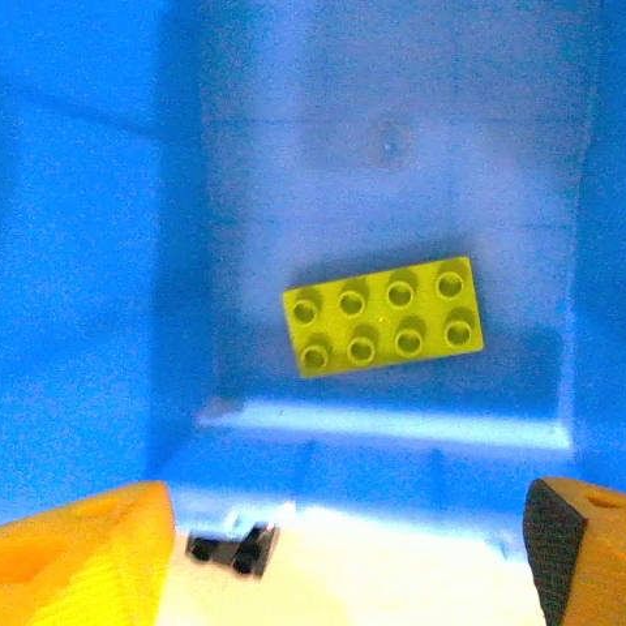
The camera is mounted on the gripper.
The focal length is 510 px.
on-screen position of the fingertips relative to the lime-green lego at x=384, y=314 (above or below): Below.
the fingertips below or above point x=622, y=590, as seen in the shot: Above.
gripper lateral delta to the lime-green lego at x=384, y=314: Right 13 millimeters.
